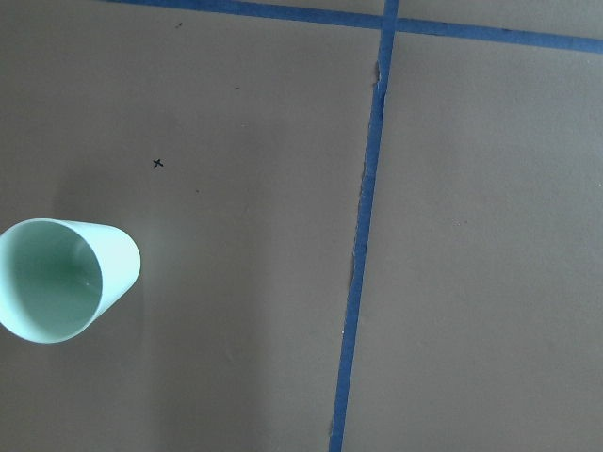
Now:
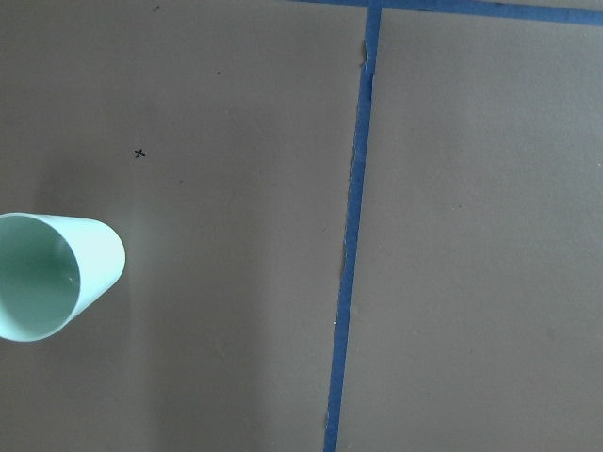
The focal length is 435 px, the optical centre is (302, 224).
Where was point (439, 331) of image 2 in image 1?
[443, 343]
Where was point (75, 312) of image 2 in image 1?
[96, 315]
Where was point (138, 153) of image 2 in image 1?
[157, 162]
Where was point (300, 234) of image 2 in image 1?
[310, 245]
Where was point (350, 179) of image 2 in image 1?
[360, 193]
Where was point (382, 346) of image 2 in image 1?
[387, 355]
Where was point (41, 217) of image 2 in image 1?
[64, 223]
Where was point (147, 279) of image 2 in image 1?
[161, 285]
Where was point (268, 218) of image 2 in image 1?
[280, 229]
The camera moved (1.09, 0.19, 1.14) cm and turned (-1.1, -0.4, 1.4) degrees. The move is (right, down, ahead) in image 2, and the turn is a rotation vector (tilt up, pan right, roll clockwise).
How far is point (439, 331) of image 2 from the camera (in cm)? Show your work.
Same point in image 1: (443, 343)
Lens distortion: small
Without the rotation = (443, 343) rotated by (1.1, 0.4, -1.4) degrees = (448, 331)
Shift in x = 448 - 439 = 9 px, too small to triangulate
Depth ≈ 33.4 cm
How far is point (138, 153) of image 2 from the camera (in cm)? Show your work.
Same point in image 1: (157, 162)
Lens distortion: small
Without the rotation = (157, 162) rotated by (1.1, 0.4, -1.4) degrees = (158, 157)
Shift in x = 158 - 138 = 20 px
Pixels from centre = 158 - 302 = -144 px
Depth = (focal length * move right - pixels from centre * move ahead) / shift = (435 * 1.09 - (-144) * 1.14) / 20 = (474.15 - (-164.16)) / 20 = 638.31 / 20 = 31.9 cm
